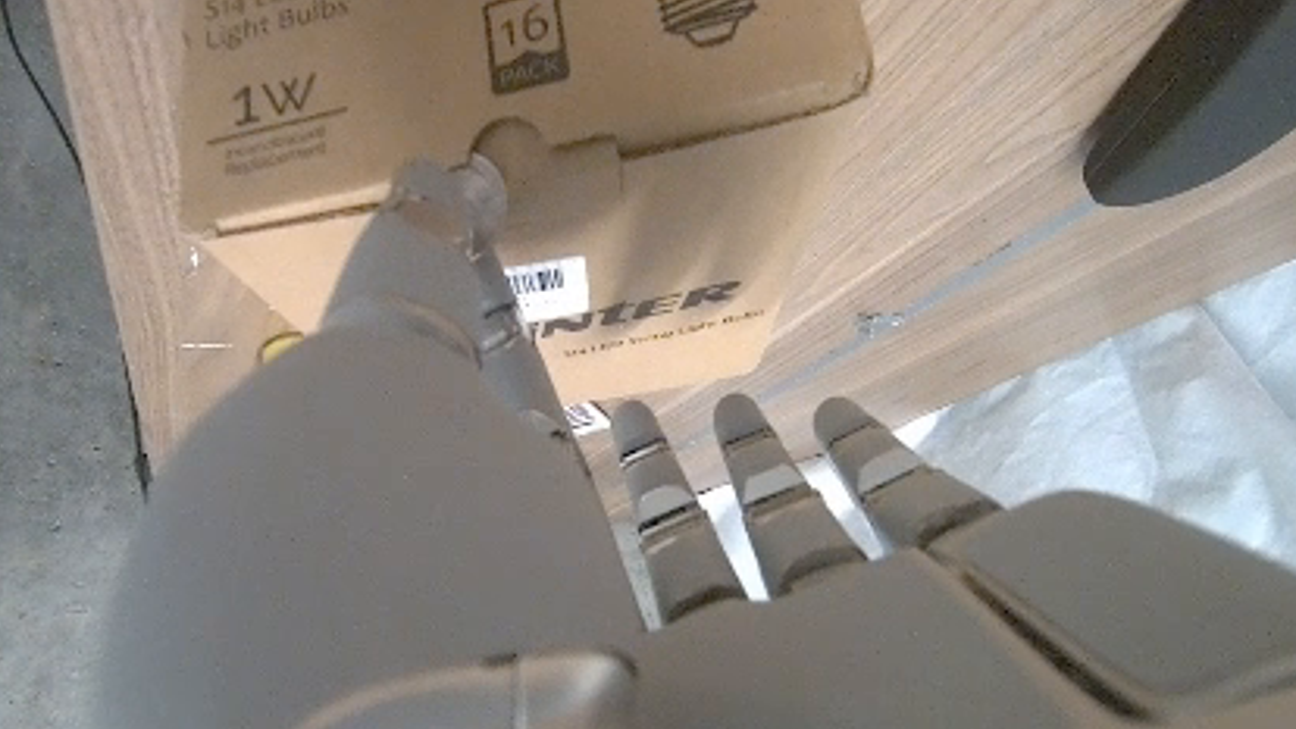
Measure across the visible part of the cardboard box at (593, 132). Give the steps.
Physical size: about 14.6 cm
Opposite edges: (183, 132), (837, 132)
Size in pixels = 837 - 183 = 654 px
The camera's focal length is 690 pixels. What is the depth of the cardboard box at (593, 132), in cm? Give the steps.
Depth = focal length * physical size / size in pixels = 690 * 14.6 / 654 = 15.4 cm
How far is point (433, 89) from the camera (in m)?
0.150
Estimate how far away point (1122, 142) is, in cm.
29.6
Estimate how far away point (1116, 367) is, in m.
0.612
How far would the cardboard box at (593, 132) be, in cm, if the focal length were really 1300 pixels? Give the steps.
Depth = focal length * physical size / size in pixels = 1300 * 14.6 / 654 = 29.0 cm
